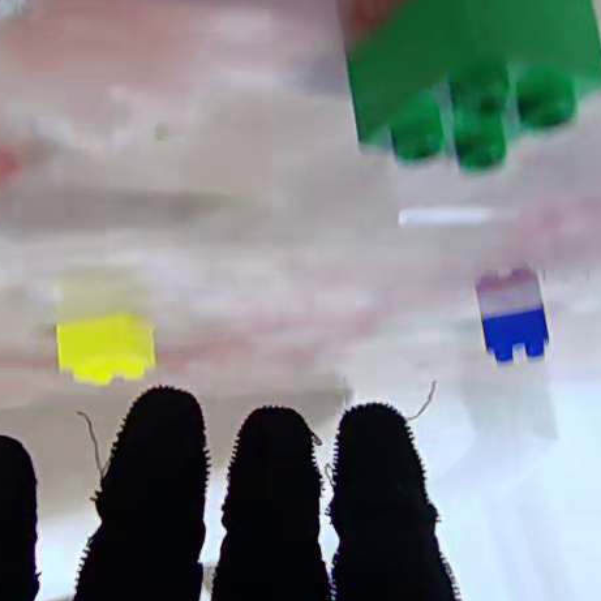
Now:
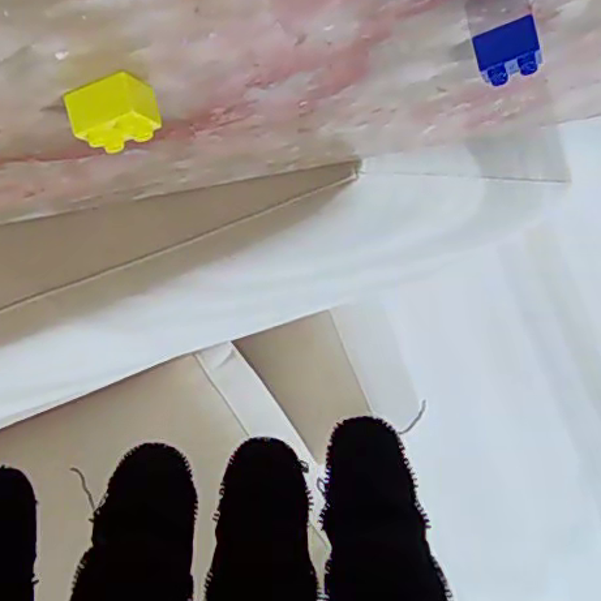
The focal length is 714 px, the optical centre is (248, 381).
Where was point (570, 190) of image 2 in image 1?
[557, 446]
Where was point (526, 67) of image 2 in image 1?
[532, 350]
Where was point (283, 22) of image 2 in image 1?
[296, 290]
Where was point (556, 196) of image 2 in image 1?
[543, 450]
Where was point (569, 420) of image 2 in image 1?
out of view
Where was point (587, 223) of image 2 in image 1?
[574, 482]
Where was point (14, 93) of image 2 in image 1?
[3, 317]
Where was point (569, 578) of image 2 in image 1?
out of view
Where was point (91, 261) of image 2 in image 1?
[60, 461]
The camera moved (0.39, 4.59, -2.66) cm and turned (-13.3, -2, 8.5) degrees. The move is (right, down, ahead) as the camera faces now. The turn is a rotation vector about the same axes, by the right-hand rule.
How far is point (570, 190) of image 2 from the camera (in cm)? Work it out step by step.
Same point in image 1: (557, 446)
Lens distortion: small
With the camera's turn undone = (557, 446) rotated by (13.3, 2, -8.5) degrees = (585, 230)
Disparity in y = 230 − 190 = 40 px
Pixels from centre = 230 − 381 = -151 px
Depth = (focal length × move down − pixels from centre × move ahead) ÷ disparity = (714 × 4.59 − (-151) × (-2.66)) ÷ 40 = (3277.26 − 401.66) ÷ 40 = 2875.6 ÷ 40 = 71.9 cm
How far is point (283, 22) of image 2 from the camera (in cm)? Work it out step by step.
Same point in image 1: (296, 290)
Lens distortion: small
With the camera's turn undone = (296, 290) rotated by (13.3, 2, -8.5) degrees = (297, 105)
Disparity in y = 105 − 22 = 83 px
Pixels from centre = 105 − 381 = -276 px
Depth = (focal length × move down − pixels from centre × move ahead) ÷ disparity = (714 × 4.59 − (-276) × (-2.66)) ÷ 83 = (3277.26 − 734.16) ÷ 83 = 2543.1 ÷ 83 = 30.6 cm
